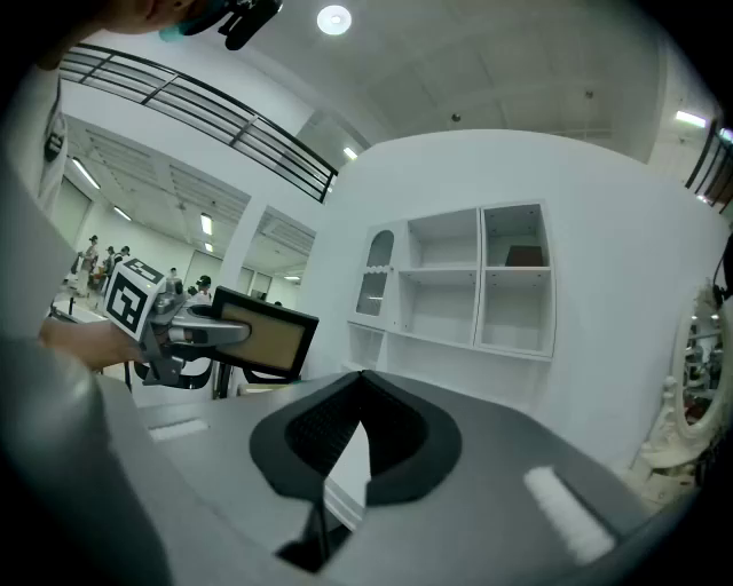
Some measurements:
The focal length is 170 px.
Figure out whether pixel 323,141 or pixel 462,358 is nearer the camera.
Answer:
That's pixel 462,358.
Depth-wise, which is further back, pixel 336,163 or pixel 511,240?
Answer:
Looks like pixel 336,163.
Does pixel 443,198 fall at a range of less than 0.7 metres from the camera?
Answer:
no
